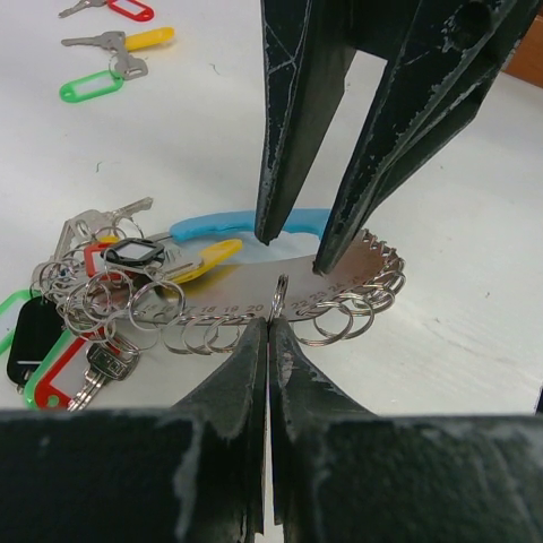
Operator: Starting from the middle of the photo, should the arm slide left or right to touch the yellow-tagged key near 149,39?
Robot: Left
Operator: Suppose you trimmed away the left half of the picture. Would most of the yellow-tagged key near 149,39 remain?
Robot: No
Operator: Sorting items by how far they are from the camera, farthest first, does the yellow-tagged key near 149,39 come after the black tag near 39,328?
Robot: No
Operator: Imagine looking back at the camera from the far side of the scene. Would the black tag near 39,328 be on your right or left compared to the blue plastic handle?
Robot: Right
Operator: If the black tag near 39,328 were put where the yellow-tagged key near 149,39 is and the yellow-tagged key near 149,39 where the black tag near 39,328 is, would the yellow-tagged key near 149,39 be moving away from the camera?
Robot: No
Operator: Which direction, left or right in the image, do you nudge the black tag near 39,328 to move it nearer the blue plastic handle?
Robot: Right
